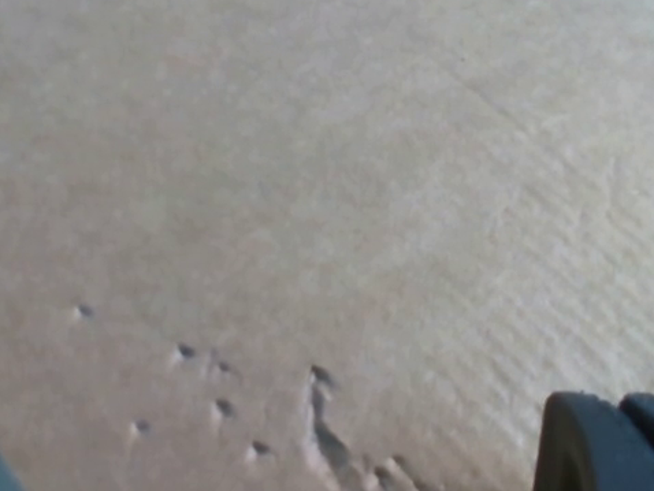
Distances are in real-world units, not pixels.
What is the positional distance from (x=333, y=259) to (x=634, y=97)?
0.263 feet

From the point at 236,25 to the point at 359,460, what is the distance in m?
0.10

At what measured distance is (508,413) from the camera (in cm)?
13.2

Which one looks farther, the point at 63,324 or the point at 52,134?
the point at 52,134

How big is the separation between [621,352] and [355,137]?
63 mm

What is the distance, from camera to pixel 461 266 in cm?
14.8

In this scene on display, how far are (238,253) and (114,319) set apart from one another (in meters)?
0.02

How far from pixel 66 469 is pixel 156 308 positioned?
3.0cm

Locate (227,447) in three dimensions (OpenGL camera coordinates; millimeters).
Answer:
(-15, -30, -123)

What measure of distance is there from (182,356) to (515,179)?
7.3 centimetres

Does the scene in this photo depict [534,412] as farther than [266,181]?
No

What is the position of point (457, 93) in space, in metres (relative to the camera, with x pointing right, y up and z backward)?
(0.027, 0.031, -0.175)

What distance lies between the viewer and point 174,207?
0.15m

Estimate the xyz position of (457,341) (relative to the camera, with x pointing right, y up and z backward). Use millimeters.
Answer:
(22, -16, -138)

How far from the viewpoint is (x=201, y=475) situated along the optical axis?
0.392ft

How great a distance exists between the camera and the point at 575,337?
0.14 metres

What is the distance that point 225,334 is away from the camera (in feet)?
0.44

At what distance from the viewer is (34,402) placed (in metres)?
0.12

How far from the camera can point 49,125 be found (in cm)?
15.5

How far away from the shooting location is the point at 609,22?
0.20 m

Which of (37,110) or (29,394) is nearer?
(29,394)
